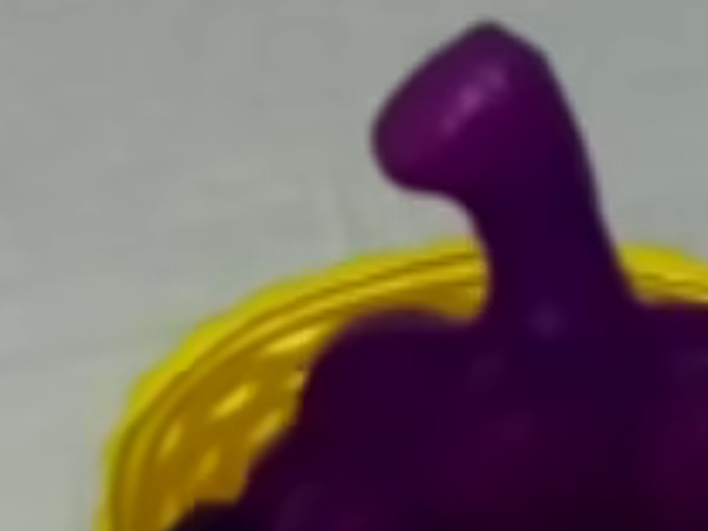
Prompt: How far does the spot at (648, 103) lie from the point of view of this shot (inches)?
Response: 16.7 in

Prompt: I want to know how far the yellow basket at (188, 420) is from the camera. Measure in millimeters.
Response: 316 mm

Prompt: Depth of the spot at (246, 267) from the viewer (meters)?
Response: 0.421 m

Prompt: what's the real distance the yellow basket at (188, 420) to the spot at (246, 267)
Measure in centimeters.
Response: 11.1 cm

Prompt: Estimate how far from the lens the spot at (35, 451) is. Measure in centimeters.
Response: 40.8 cm

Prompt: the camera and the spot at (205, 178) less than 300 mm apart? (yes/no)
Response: no

